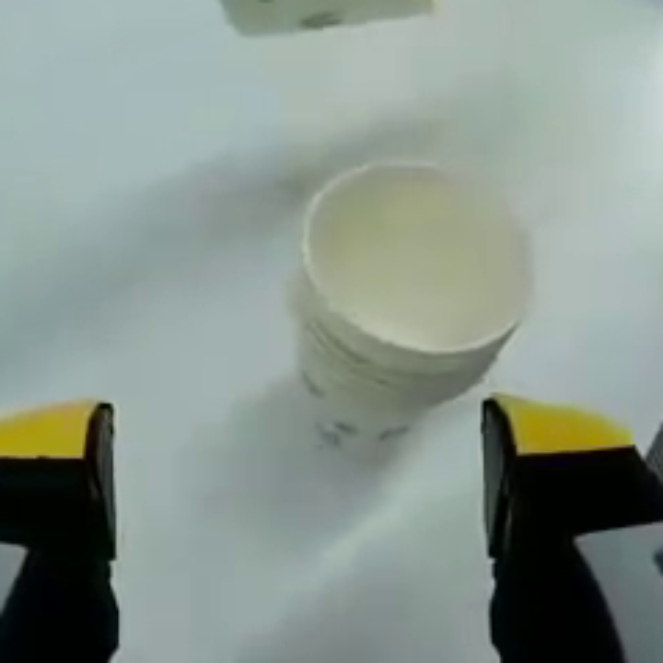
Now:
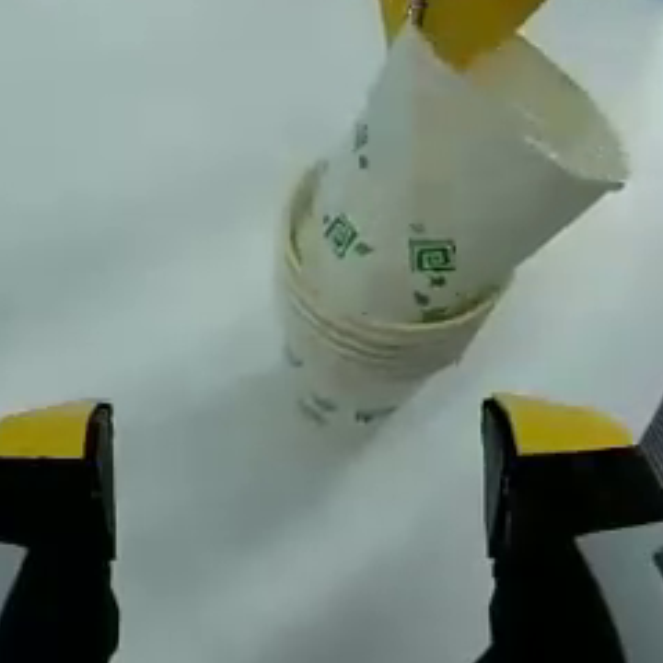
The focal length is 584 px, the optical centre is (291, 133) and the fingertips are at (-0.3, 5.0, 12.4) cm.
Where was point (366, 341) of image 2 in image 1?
[379, 364]
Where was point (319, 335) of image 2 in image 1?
[334, 359]
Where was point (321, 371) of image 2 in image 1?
[336, 394]
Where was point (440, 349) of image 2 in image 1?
[452, 372]
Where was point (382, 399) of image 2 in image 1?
[396, 419]
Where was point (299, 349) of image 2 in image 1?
[315, 373]
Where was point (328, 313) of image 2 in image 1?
[342, 336]
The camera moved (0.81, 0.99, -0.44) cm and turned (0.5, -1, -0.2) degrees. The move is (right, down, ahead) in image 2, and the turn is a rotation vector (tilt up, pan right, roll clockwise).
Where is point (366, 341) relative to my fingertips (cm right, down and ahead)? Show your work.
Match in image 1: (379, 364)
Lens distortion: too large to triangulate
Depth ≈ 17.2 cm
Right of the camera ≈ 2.3 cm
Down from the camera ≈ 6.4 cm
From the fingertips = (right, down, depth) - fingertips = (2.3, 6.4, 17.2) - (-0.3, 5.0, 12.4) = (2.6, 1.4, 4.8) cm
Between the fingers? no
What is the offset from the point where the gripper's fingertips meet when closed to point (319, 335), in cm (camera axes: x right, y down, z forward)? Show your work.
Match in image 1: (334, 359)
Lens distortion: too large to triangulate
Depth ≈ 18.1 cm
Right of the camera ≈ 0.9 cm
Down from the camera ≈ 6.5 cm
From the fingertips = (right, down, depth) - fingertips = (0.9, 6.5, 18.1) - (-0.3, 5.0, 12.4) = (1.2, 1.5, 5.7) cm
Between the fingers? no
